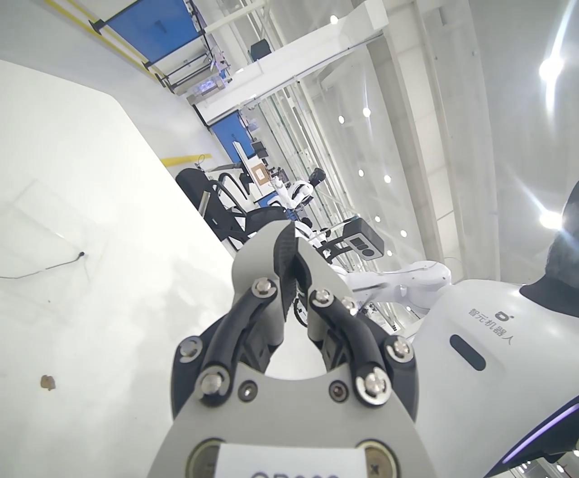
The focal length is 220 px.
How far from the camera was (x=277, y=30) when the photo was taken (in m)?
4.208

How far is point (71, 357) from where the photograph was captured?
19.0 cm

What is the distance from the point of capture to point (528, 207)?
250.3cm

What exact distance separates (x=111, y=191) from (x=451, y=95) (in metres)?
3.899

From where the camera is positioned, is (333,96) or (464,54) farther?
(333,96)

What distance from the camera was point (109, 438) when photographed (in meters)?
0.180

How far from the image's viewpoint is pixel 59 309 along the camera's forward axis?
0.657ft

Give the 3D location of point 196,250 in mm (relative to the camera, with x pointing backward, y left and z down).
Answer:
(-544, 246, 29)

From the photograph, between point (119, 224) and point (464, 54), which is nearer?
point (119, 224)

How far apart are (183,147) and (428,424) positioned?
3565 millimetres

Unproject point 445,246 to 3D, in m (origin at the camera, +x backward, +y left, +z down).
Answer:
(-4.294, -3.066, 0.155)

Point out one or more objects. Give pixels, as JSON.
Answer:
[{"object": "small brown crumb", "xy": [47, 382]}]

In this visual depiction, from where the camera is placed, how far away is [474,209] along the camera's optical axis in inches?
132.13

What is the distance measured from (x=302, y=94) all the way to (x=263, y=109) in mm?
1060

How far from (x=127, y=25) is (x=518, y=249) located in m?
5.811

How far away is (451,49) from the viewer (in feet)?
7.913

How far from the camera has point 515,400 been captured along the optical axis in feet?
0.890

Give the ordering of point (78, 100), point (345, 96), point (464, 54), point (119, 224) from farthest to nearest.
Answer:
point (345, 96) > point (464, 54) > point (78, 100) > point (119, 224)
